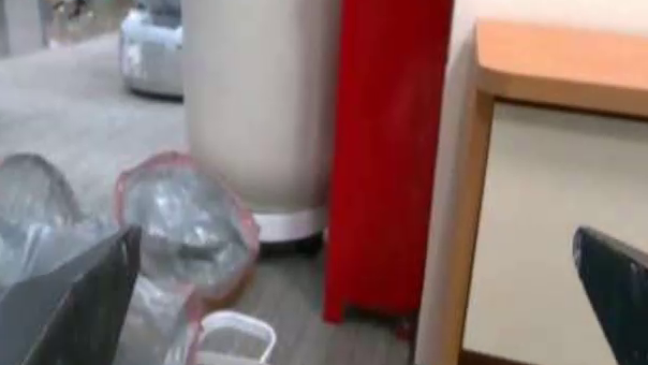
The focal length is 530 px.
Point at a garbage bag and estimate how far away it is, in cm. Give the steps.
Pixel: (201, 234)
Endpoints: (127, 172), (237, 283)
Size in the image = √((237 − 127)² + (283 − 172)²) = 156 px
True size ≈ 28.2 cm
Depth = focal length × true size ÷ size in the image = 530 × 28.2 ÷ 156 = 95.8 cm
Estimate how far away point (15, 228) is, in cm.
68.5
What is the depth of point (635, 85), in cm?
31.8
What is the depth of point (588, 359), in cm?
38.2
